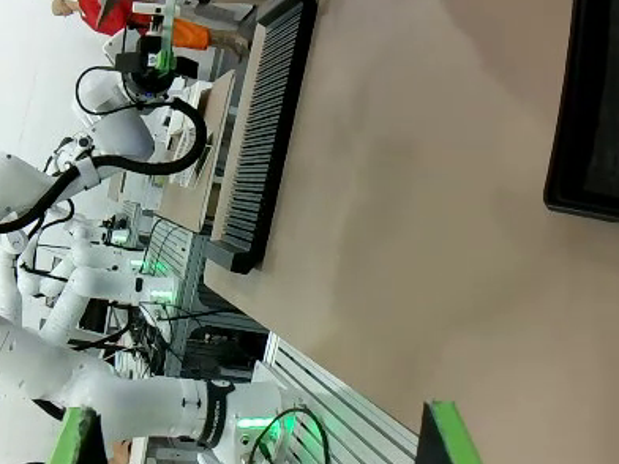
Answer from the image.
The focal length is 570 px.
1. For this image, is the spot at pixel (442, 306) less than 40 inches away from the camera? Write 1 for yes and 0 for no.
1
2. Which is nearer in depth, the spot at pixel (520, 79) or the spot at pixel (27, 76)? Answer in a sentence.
Between the spot at pixel (520, 79) and the spot at pixel (27, 76), the one that comes first in depth is the spot at pixel (520, 79).
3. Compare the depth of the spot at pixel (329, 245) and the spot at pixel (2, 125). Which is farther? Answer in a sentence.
Of the spot at pixel (329, 245) and the spot at pixel (2, 125), the more remote from the camera is the spot at pixel (2, 125).
